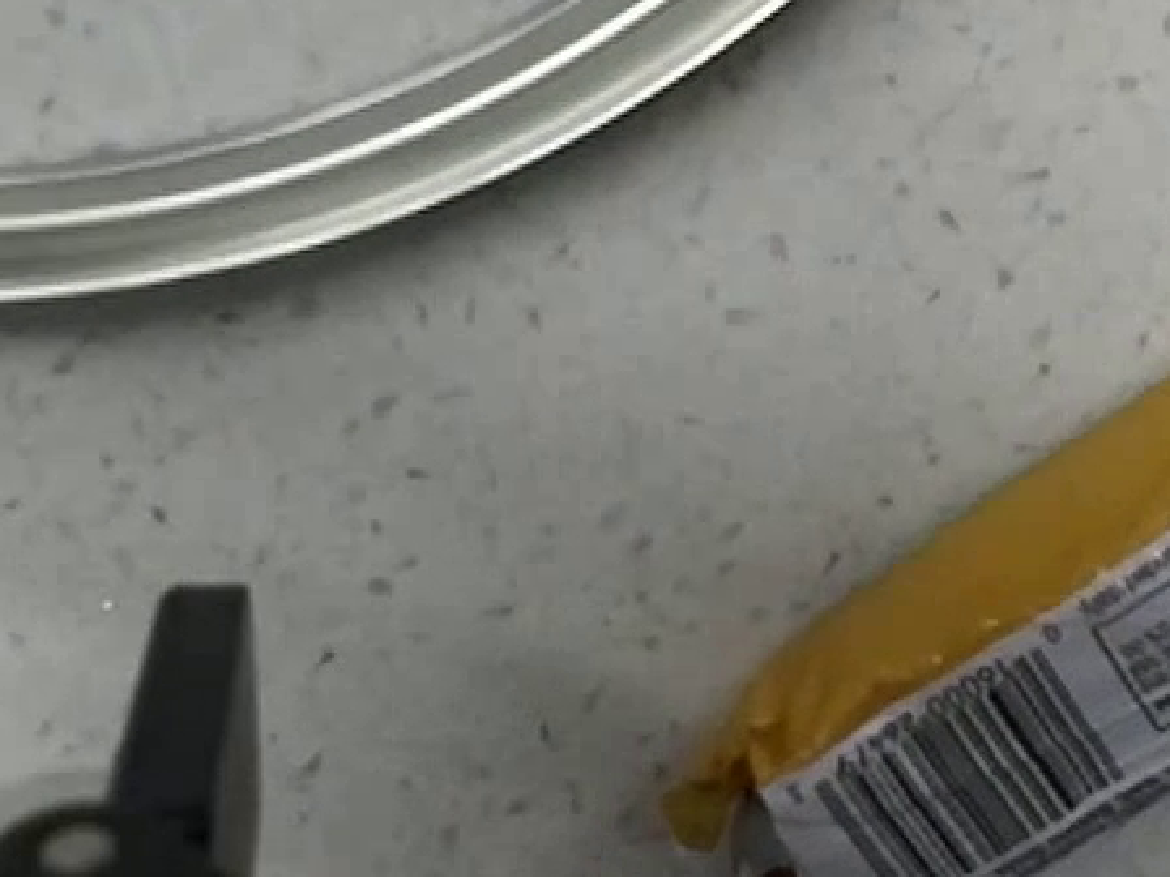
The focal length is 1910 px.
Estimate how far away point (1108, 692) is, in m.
0.234
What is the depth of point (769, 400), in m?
0.240
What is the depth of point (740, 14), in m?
0.212
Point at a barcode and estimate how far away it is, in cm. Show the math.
Location: (978, 768)
Endpoints: (858, 850), (1074, 703)
Span in pixels = √((1074 - 858)² + (850 - 703)²) = 261 px
Actual span ≈ 3.2 cm
Distance from the camera = focal length · actual span / span in pixels = 1910 · 3.2 / 261 = 23.4 cm
